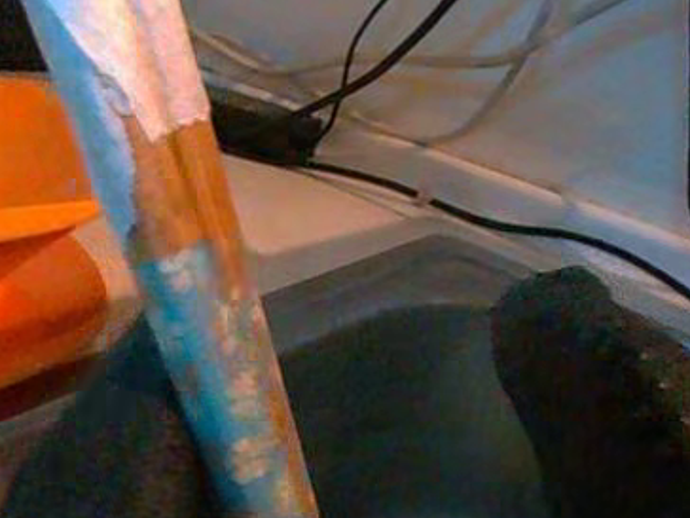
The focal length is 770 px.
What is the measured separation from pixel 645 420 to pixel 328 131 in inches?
20.67

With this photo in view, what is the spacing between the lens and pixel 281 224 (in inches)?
18.02

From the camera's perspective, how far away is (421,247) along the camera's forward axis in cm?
46.5

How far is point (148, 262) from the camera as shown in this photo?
65 mm

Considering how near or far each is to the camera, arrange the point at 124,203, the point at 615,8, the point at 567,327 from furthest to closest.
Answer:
the point at 615,8
the point at 567,327
the point at 124,203

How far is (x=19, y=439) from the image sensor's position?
22.5cm

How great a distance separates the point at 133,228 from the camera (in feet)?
0.212

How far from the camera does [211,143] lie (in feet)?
0.231

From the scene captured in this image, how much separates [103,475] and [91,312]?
0.226 metres

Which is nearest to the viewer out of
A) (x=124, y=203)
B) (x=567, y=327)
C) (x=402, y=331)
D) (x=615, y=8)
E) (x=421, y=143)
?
(x=124, y=203)

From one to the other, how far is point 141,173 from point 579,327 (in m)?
0.049

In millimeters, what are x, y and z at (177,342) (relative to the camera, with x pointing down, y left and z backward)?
(8, 15, -68)

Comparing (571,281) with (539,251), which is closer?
(571,281)

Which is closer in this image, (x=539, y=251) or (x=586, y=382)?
(x=586, y=382)

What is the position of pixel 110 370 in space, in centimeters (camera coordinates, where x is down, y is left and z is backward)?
(1.1, 2.4, -7.6)

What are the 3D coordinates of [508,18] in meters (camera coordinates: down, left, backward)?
(-0.155, -0.105, -0.492)

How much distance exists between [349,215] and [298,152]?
0.095 meters

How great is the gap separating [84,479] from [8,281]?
0.253m

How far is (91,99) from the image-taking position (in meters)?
0.063

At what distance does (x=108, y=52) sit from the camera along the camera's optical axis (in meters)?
0.062

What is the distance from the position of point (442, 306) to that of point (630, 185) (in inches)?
6.52

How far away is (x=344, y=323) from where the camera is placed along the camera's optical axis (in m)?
0.360
